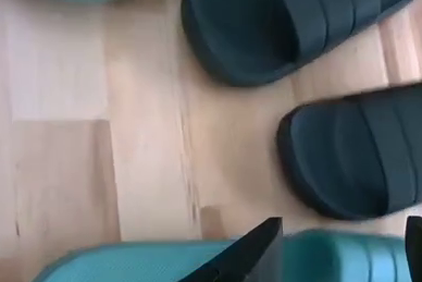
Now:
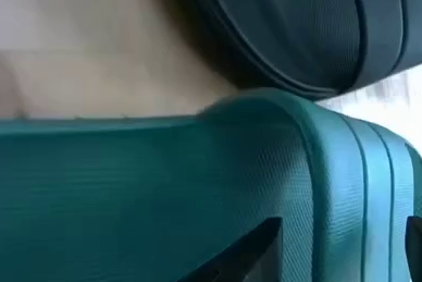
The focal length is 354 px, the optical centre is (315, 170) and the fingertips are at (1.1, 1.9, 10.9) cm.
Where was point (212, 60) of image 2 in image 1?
[307, 202]
